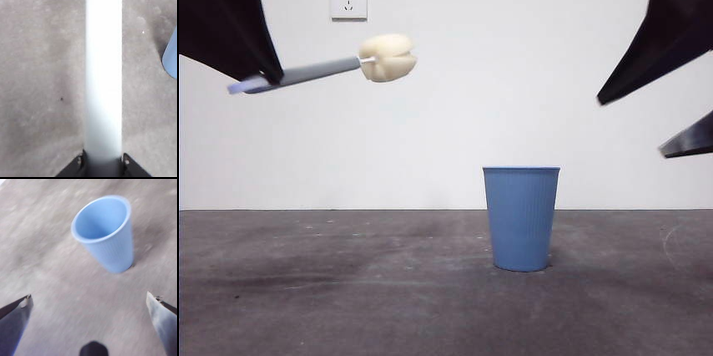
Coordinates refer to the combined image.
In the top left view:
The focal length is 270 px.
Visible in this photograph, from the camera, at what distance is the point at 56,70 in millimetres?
349

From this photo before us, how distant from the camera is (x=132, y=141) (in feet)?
1.04

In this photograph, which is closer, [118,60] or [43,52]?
[118,60]

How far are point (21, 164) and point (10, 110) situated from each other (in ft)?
0.22

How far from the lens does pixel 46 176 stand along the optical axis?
0.933 feet

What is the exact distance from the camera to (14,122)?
308 millimetres

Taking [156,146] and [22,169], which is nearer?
[22,169]

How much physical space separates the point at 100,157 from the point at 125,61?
271mm

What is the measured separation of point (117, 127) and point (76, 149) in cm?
19.4

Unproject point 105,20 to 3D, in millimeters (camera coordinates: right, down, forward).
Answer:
(7, -30, 119)

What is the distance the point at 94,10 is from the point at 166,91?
26.5cm

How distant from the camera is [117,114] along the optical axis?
118 mm

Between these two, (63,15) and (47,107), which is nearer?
(47,107)

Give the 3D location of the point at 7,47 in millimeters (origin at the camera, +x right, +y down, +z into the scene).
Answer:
(-103, -52, 355)

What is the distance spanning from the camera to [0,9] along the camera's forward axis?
1.259 ft

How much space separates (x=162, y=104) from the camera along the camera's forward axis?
13.80 inches

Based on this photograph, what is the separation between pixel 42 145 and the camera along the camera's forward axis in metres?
0.30
